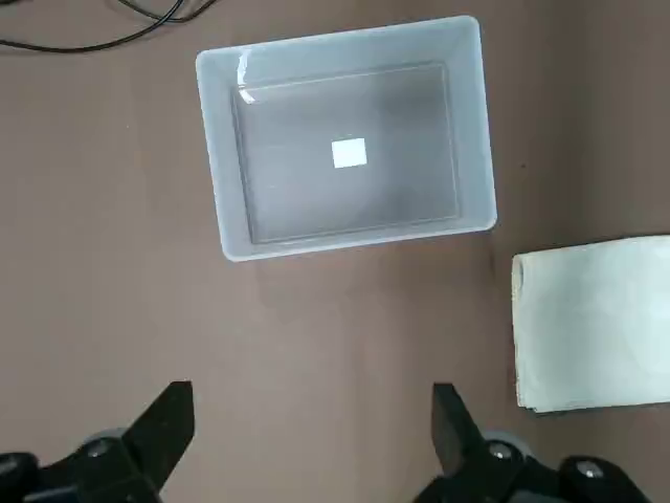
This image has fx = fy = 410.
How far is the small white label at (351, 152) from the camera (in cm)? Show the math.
Actual span ≈ 4.5 cm
Edges: (333, 155), (365, 151)
Span in pixels = √((365 − 333)² + (155 − 151)²) = 32 px
Distance from the camera = focal length × actual span ÷ span in pixels = 410 × 4.5 ÷ 32 = 57.7 cm
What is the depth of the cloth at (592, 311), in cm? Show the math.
Actual span ≈ 23.1 cm
Edges: (589, 244), (598, 405)
Span in pixels = √((598 − 589)² + (405 − 244)²) = 161 px
Distance from the camera = focal length × actual span ÷ span in pixels = 410 × 23.1 ÷ 161 = 58.8 cm
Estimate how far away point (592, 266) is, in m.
0.558
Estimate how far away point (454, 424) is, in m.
0.111
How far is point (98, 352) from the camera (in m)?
0.591
